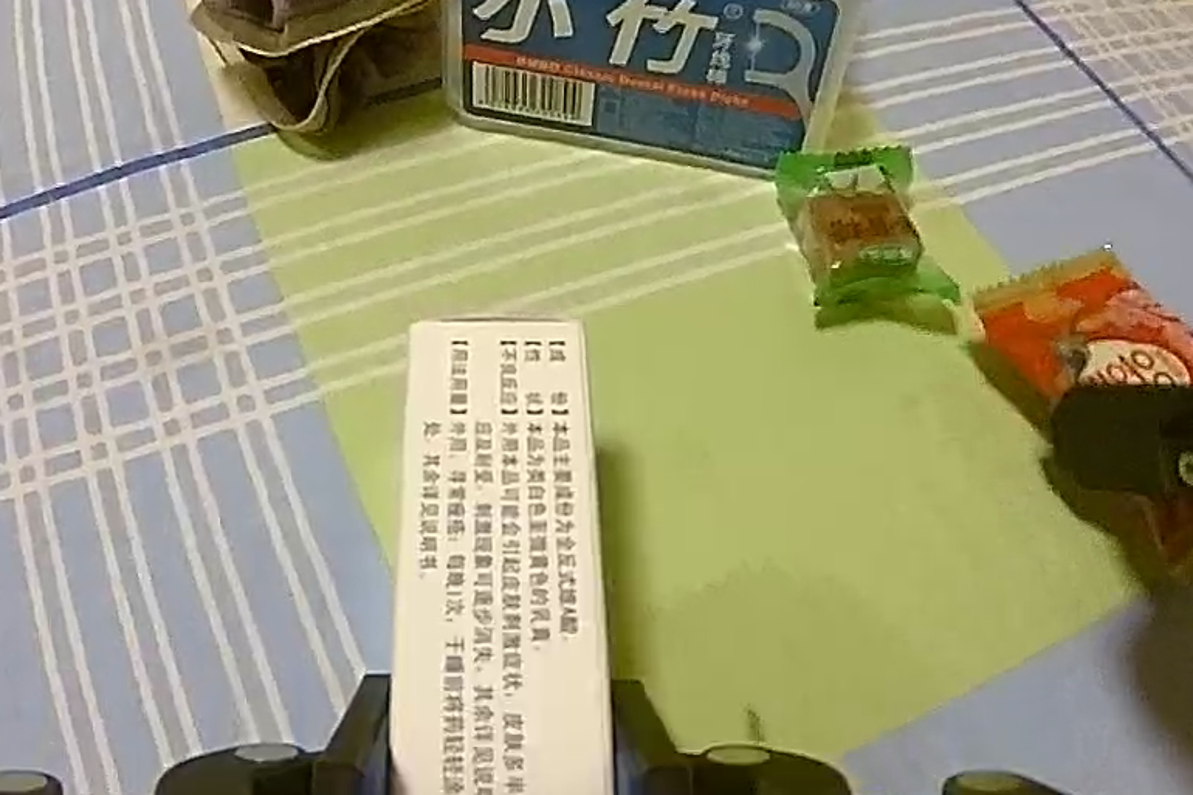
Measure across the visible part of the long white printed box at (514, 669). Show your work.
Real size ≈ 2.5 cm
Opposite edges: (394, 669), (608, 669)
Size in pixels = 608 - 394 = 214 px
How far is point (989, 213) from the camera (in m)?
0.247
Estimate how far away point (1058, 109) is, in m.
0.271
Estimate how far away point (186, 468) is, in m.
0.205
